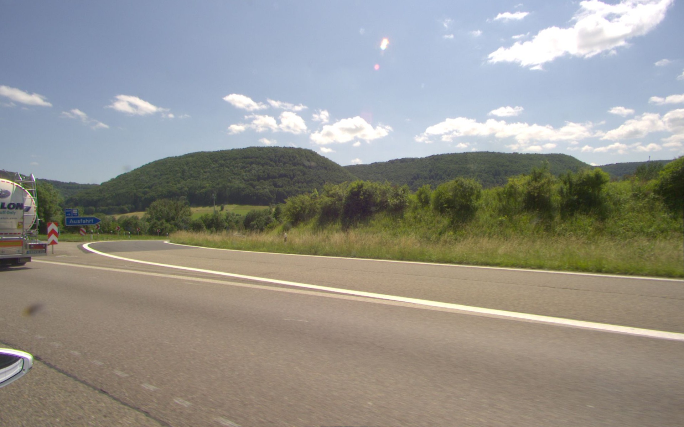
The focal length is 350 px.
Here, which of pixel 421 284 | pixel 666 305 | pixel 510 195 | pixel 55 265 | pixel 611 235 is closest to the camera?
pixel 666 305

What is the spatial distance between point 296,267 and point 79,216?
41.4 m

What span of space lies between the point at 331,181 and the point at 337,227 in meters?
6.15

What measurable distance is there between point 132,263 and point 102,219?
3616cm

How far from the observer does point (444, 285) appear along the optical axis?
842cm

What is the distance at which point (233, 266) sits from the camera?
1245 cm

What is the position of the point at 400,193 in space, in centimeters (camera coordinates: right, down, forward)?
(512, -228, 3077)

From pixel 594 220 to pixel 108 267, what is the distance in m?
25.9

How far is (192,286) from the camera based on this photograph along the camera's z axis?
8327mm

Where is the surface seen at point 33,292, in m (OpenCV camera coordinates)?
(-6.85, 1.55, 7.76)

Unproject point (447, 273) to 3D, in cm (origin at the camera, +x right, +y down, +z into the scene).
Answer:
(319, 156, 1060)

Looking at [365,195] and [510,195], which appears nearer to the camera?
[510,195]

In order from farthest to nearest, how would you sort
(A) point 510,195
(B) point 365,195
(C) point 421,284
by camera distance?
(B) point 365,195 → (A) point 510,195 → (C) point 421,284

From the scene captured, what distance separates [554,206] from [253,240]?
2053cm

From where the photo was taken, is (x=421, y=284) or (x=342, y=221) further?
(x=342, y=221)

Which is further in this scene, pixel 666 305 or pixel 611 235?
pixel 611 235

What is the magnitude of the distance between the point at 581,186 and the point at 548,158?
305 cm

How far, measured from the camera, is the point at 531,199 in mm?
25651

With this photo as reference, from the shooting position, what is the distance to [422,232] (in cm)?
2645

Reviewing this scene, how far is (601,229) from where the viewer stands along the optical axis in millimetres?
21262

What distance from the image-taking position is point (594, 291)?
302 inches

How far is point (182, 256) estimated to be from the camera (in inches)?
670

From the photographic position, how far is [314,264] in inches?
517
